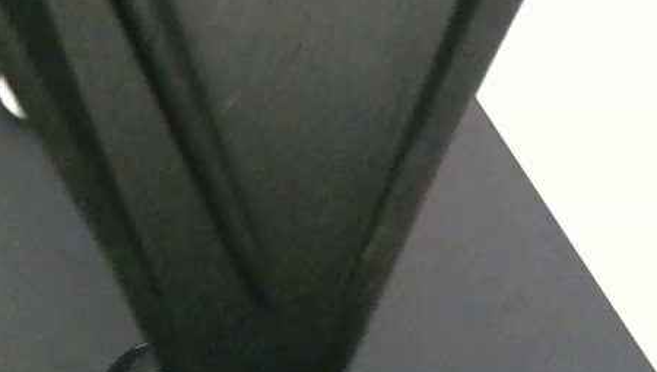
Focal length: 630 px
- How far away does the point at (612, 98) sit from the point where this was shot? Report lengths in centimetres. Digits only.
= 65.3
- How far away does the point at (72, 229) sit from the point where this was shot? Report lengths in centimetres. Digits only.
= 34.1
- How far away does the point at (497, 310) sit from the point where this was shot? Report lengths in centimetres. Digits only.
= 54.8
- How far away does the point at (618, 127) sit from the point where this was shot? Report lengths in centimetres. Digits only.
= 65.4
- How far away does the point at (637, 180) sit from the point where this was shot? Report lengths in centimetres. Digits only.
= 65.4
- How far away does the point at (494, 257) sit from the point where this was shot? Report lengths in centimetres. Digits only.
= 58.3
